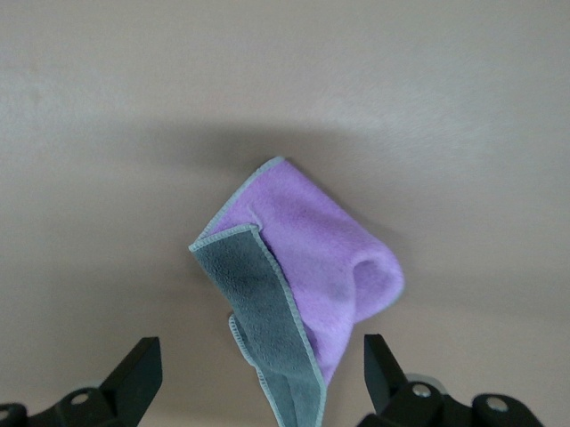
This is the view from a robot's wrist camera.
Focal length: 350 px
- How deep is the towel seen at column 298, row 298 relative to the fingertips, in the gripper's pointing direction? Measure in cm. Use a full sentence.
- Measured along the approach axis, the fingertips are short of the towel seen at column 298, row 298 by 8.6 cm.
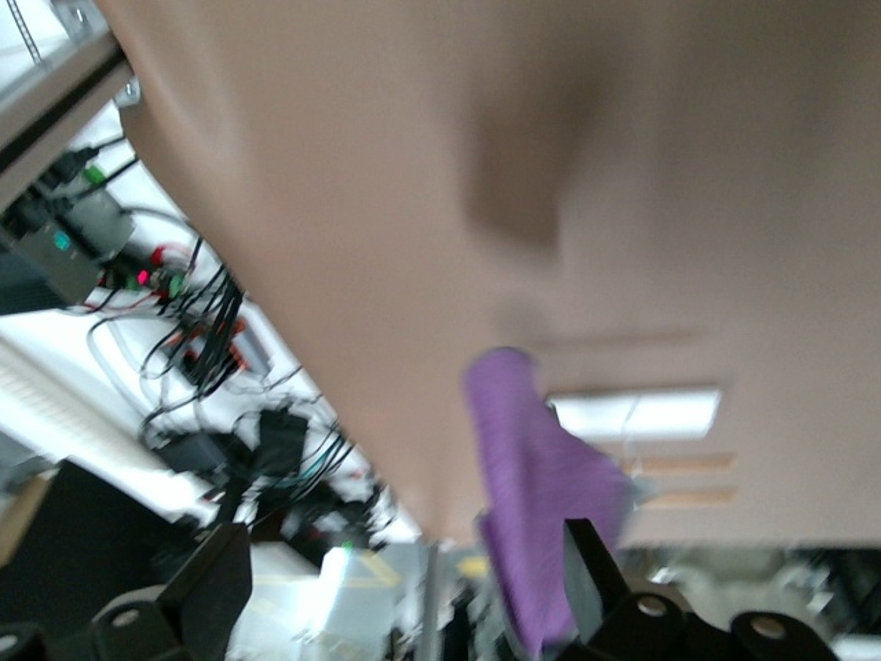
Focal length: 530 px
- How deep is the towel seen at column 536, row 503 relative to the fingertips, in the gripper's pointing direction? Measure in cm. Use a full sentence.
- Measured along the approach axis, the fingertips are short of the towel seen at column 536, row 503 by 13.2 cm.
